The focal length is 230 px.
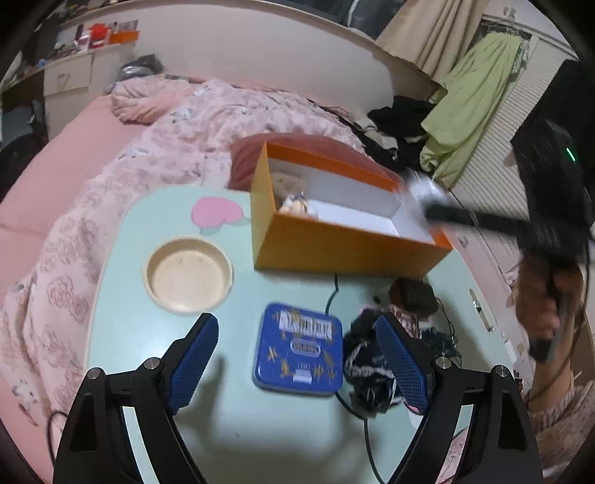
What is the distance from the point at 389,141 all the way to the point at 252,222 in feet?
4.048

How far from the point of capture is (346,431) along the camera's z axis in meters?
0.137

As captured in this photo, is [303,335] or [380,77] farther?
[380,77]

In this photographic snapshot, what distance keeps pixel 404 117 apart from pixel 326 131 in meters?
0.867

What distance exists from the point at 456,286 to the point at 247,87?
1.274 metres

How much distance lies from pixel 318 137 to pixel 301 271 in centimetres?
27.2

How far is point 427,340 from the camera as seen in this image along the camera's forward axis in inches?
7.80

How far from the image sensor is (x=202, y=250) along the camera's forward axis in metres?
0.207

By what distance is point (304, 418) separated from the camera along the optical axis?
13.7 cm

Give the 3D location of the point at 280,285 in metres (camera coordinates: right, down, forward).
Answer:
(-0.015, 0.030, 0.208)

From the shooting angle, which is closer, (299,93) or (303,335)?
(303,335)

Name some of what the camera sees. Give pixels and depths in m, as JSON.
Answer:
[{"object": "blue tin", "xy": [299, 350], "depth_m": 0.152}]

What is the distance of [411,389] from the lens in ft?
0.219

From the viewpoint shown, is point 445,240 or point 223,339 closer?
point 223,339

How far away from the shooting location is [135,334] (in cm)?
13.1

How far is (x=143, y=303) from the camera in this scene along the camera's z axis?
0.486 feet

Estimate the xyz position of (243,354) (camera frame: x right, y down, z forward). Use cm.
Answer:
(-4.0, 7.5, 15.6)

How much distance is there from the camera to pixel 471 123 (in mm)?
722
